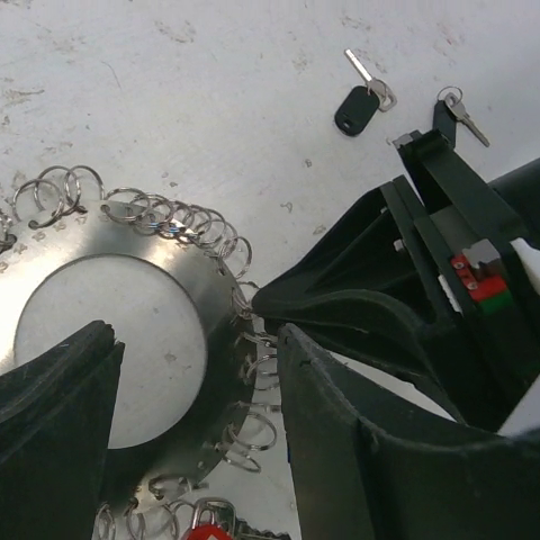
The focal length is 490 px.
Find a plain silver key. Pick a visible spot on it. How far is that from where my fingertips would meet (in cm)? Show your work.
Where the fingertips would meet: pixel (194, 331), depth ≈ 14.9 cm
Plain silver key: pixel (453, 101), depth ≈ 38.2 cm
Forward = object depth - fingertip depth = 38.2 - 14.9 = 23.3 cm
Right of the fingertips ≈ 19.7 cm
Down from the fingertips ≈ -15.5 cm
Total distance = sqrt(forward^2 + right^2 + down^2) = sqrt(23.3^2 + 19.7^2 + (-15.5)^2) = 34.2 cm
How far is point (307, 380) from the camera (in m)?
0.101
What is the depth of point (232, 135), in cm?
28.3
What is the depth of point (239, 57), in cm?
30.4
